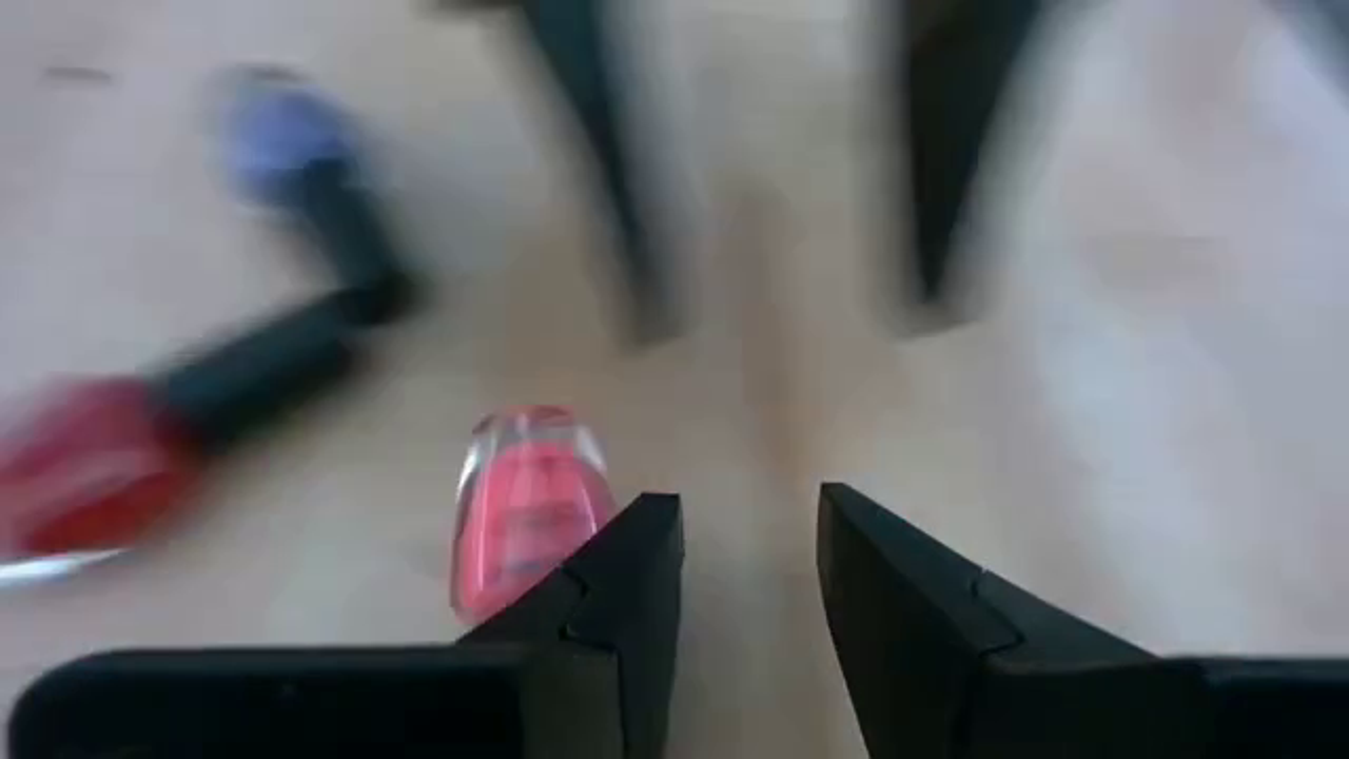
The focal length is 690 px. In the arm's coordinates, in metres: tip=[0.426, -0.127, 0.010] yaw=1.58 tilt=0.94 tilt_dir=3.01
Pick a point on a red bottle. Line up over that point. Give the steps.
Red bottle: at (536, 502)
Spot straight below the gripper: (725, 532)
Offset right in the picture ≈ -0.033 m
Offset up in the picture ≈ -0.001 m
Picture right, in the arm's axes = (cos(yaw), sin(yaw)) = (cos(1.58), sin(1.58)) = (-0.009, 1.000)
Picture up, in the arm's axes = (-sin(yaw), cos(yaw)) = (-1.000, -0.009)
Move = offset right × picture right + offset up × picture up = -0.033 × (-0.009, 1.000) + (-0.001) × (-1.000, -0.009) = (0.001, -0.033) m
Target = tip + move = (0.426, -0.127) + (0.001, -0.033) = (0.427, -0.160) m
Distance to move = √(0.001² + (-0.033)²) = 0.033 m
Lined up before the move (within 0.02 m)? 0.033 ≥ 0.02, so no
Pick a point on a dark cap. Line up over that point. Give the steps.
Dark cap: at (249, 378)
Spot straight below the gripper: (725, 532)
Offset right in the picture ≈ -0.084 m
Offset up in the picture ≈ 0.021 m
Picture right, in the arm's axes = (cos(yaw), sin(yaw)) = (cos(1.58), sin(1.58)) = (-0.009, 1.000)
Picture up, in the arm's axes = (-sin(yaw), cos(yaw)) = (-1.000, -0.009)
Move = offset right × picture right + offset up × picture up = -0.084 × (-0.009, 1.000) + 0.021 × (-1.000, -0.009) = (-0.020, -0.084) m
Target = tip + move = (0.426, -0.127) + (-0.020, -0.084) = (0.406, -0.211) m
Distance to move = √((-0.020)² + (-0.084)²) = 0.086 m
Lined up before the move (within 0.02 m)? 0.086 ≥ 0.02, so no
